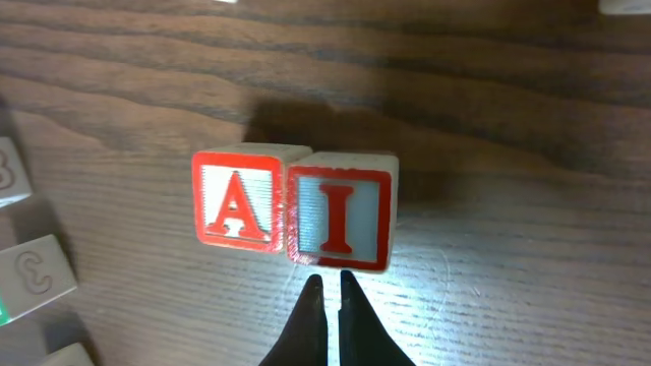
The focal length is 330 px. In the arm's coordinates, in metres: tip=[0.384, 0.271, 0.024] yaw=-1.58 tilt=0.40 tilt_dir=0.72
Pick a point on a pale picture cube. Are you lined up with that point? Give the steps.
Pale picture cube: at (37, 278)
Going straight down, the gripper lands at: (344, 263)
Error right in the image ≈ -0.141 m
Error up in the image ≈ -0.018 m
Image right, in the arm's axes = (cos(yaw), sin(yaw)) = (cos(-1.58), sin(-1.58)) = (-0.009, -1.000)
Image up, in the arm's axes = (-sin(yaw), cos(yaw)) = (1.000, -0.009)
Move = error right · image right + error up · image up = -0.141 · (-0.009, -1.000) + (-0.018) · (1.000, -0.009) = (-0.017, 0.141) m
New position = tip + move = (0.384, 0.271) + (-0.017, 0.141) = (0.367, 0.412) m
Length of the move = √((-0.017)² + 0.141²) = 0.142 m
Lined up (within 0.02 m)? 0.142 ≥ 0.02, so no
